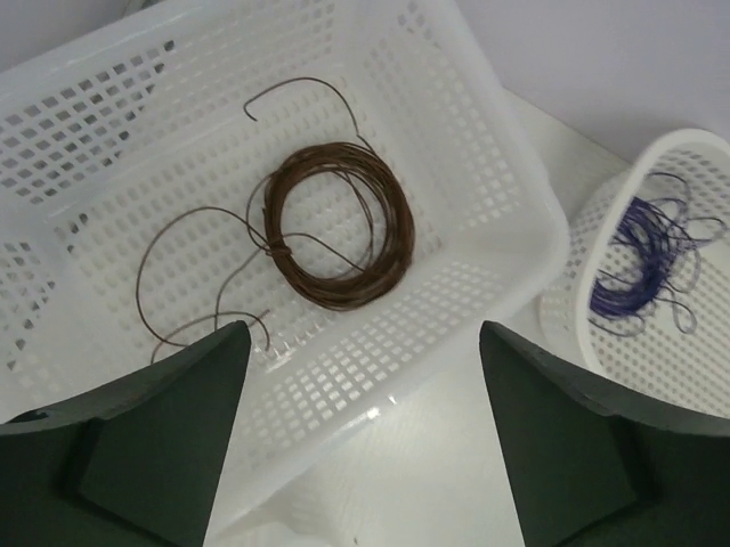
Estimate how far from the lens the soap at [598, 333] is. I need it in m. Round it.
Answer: I can't find the soap in this picture.
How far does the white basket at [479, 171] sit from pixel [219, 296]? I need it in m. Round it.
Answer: roughly 0.22 m
